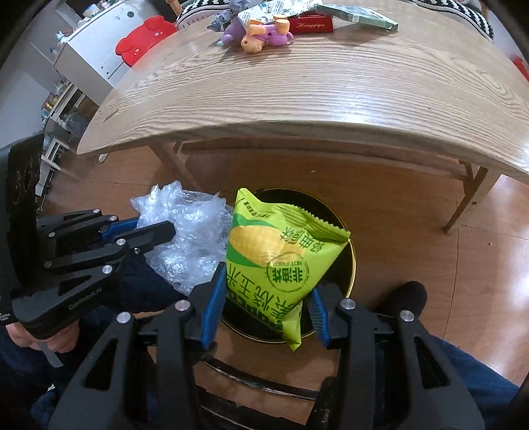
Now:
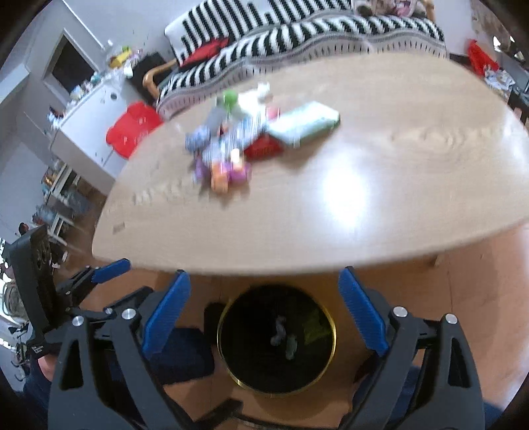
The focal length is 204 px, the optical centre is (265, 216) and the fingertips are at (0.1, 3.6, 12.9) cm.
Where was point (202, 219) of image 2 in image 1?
[220, 80]
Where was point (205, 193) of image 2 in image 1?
[229, 59]
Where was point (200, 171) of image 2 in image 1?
[229, 34]
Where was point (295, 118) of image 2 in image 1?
[351, 9]
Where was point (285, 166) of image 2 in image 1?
[337, 40]
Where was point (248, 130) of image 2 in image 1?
[298, 2]
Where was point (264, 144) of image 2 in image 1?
[315, 15]
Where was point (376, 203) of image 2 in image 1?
[431, 92]
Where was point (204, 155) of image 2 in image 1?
[241, 14]
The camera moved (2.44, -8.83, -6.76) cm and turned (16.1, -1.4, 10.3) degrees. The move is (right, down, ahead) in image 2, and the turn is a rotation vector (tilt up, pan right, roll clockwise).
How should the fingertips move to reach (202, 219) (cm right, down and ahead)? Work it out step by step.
Same point in image 1: (220, 80)
Lens distortion: too large to triangulate
Depth by eye ≈ 28.2 cm
Right of the camera ≈ -9.0 cm
Down from the camera ≈ 0.4 cm
From the fingertips = (right, down, depth) − fingertips = (-9.0, 0.4, 28.2) − (0.1, 3.6, 12.9) = (-9.1, -3.2, 15.3) cm
Would closing now pinch that exact spot? no
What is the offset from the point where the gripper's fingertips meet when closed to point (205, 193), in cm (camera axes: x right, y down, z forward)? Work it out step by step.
Same point in image 1: (229, 59)
Lens distortion: too large to triangulate
Depth by eye ≈ 30.9 cm
Right of the camera ≈ -9.5 cm
Down from the camera ≈ -3.7 cm
From the fingertips = (right, down, depth) − fingertips = (-9.5, -3.7, 30.9) − (0.1, 3.6, 12.9) = (-9.6, -7.3, 18.0) cm
Would closing now pinch that exact spot? no
